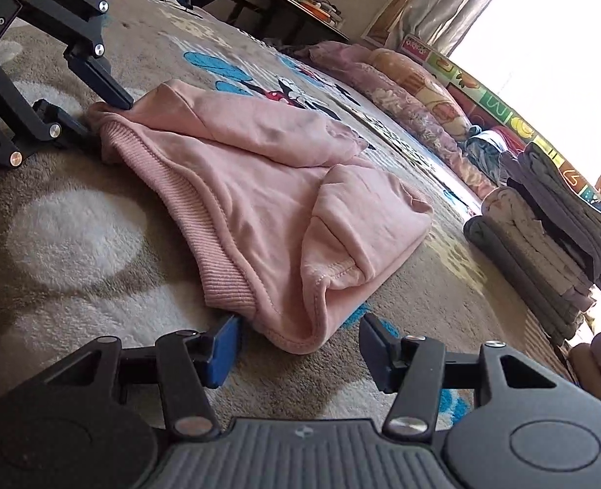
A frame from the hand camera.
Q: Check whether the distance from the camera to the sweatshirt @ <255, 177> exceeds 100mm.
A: Yes
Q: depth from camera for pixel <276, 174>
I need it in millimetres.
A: 272mm
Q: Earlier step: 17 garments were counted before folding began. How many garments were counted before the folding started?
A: 17 garments were counted before folding began.
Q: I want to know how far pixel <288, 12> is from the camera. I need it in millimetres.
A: 2094mm
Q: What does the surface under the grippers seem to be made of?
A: Soft, plush fabric
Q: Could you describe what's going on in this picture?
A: A pink garment with ribbed trim lies partly folded on a soft, patterned blanket, with black gripper jaws in front of it and another black gripper at the upper left. Stacks of folded, mostly dark and grey clothes sit to the right. Behind them are floral bedding and a colourful strip with letters on it, next to a bright area.
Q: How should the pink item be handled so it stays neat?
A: Grip the edge gently and fold slowly
